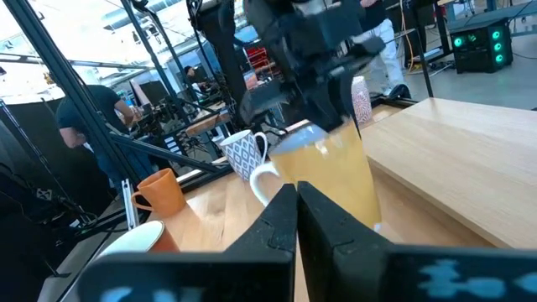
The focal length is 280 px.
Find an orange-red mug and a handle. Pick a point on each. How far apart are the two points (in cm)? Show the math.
Orange-red mug: at (159, 188), depth ≈ 64.9 cm
Handle: at (138, 205), depth ≈ 69.0 cm
Gap in the image plane ≈ 8.6 cm
Depth gap = 69.0 − 64.9 = 4.1 cm
Distance = √(gap in the image plane² + depth gap²) = √(8.6² + 4.1²) = 9.5 cm
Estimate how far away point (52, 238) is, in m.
0.799
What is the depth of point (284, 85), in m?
0.278
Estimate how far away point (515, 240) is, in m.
0.209
